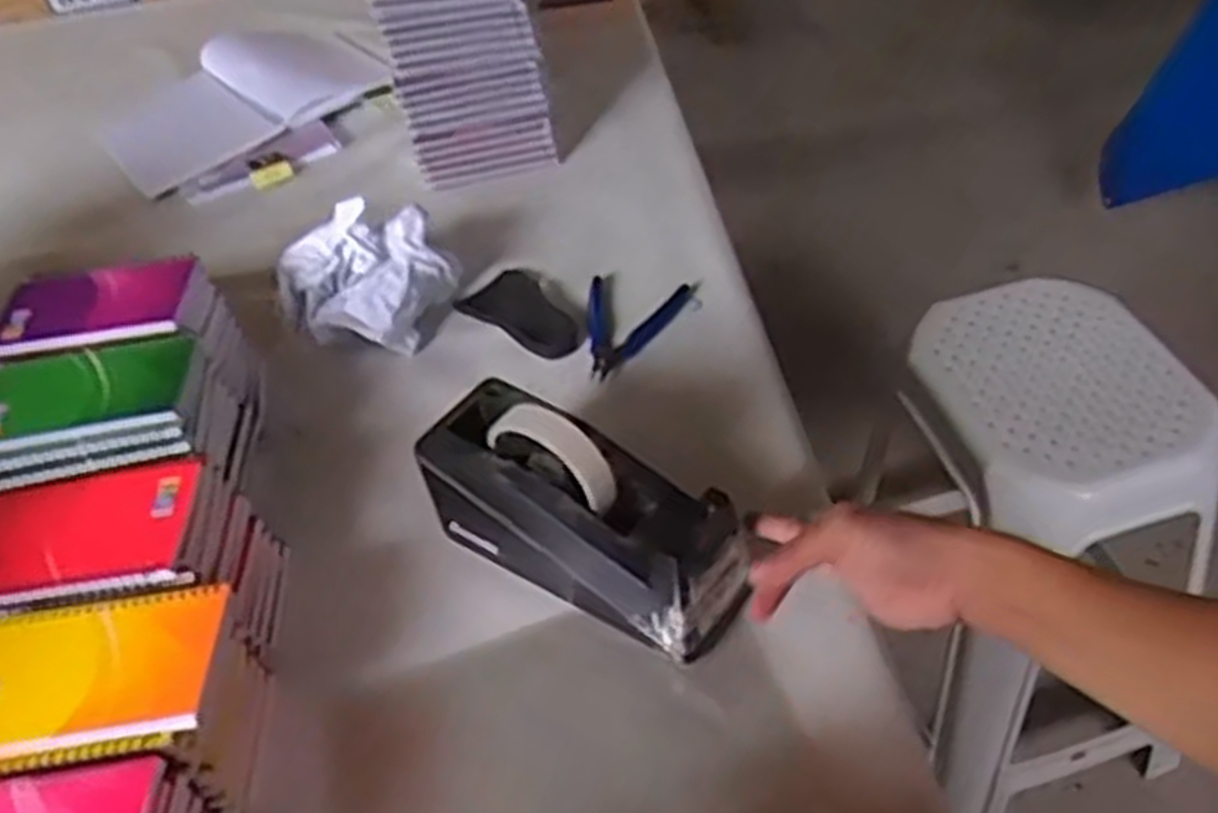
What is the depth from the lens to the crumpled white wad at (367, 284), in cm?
84.0
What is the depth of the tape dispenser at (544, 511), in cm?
64.3
